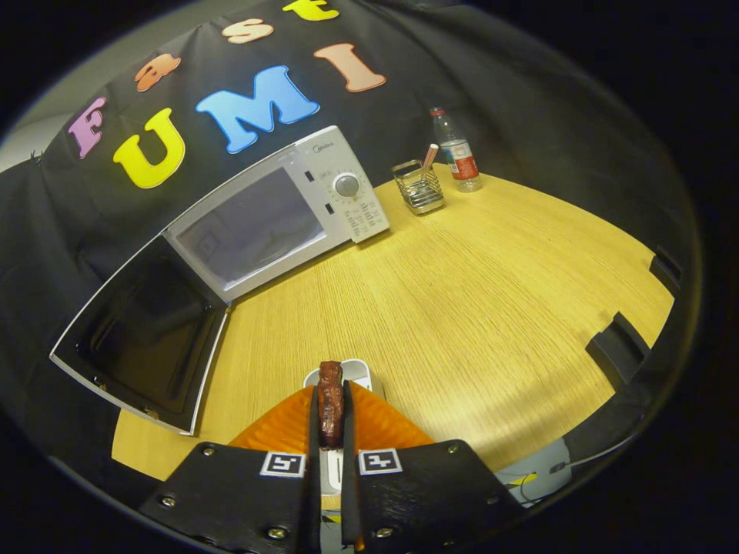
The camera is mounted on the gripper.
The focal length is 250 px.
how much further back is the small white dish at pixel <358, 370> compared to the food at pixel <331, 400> 116 mm
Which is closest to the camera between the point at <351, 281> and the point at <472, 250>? the point at <472, 250>
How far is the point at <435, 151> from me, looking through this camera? 362 mm
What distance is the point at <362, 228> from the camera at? 431 mm
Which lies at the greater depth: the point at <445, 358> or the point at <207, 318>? the point at <207, 318>
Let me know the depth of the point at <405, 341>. 261 mm
